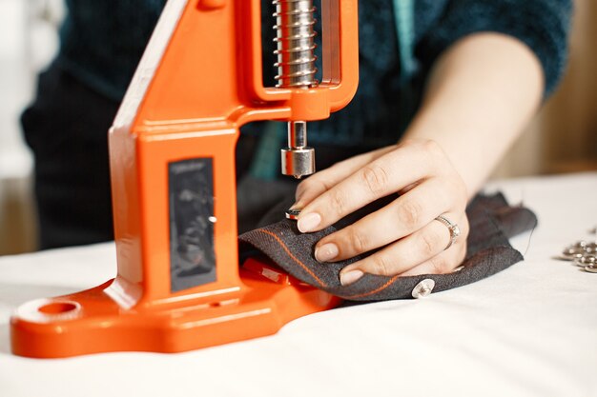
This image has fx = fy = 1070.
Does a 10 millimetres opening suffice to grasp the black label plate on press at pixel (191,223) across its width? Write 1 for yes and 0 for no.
0
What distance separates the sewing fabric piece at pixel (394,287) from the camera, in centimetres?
59.9
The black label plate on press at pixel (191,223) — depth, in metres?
0.573
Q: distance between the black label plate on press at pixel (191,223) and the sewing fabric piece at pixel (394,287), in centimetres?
12.0
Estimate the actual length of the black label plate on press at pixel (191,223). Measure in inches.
2.7
